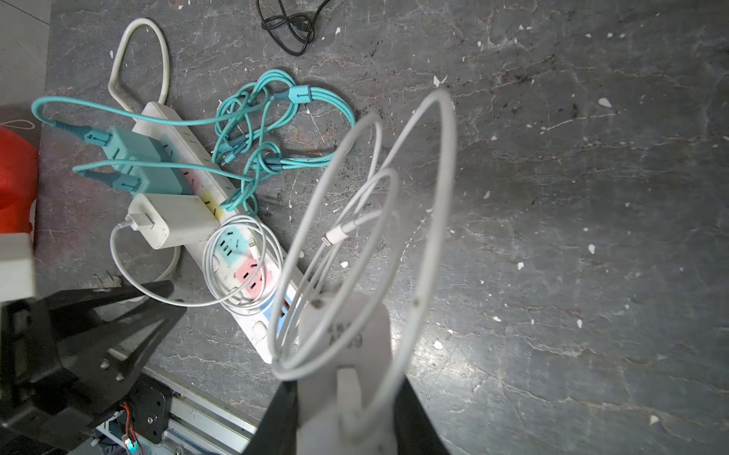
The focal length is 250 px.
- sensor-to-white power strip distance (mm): 263
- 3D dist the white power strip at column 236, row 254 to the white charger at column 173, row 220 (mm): 64
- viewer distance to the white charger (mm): 224
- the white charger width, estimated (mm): 50
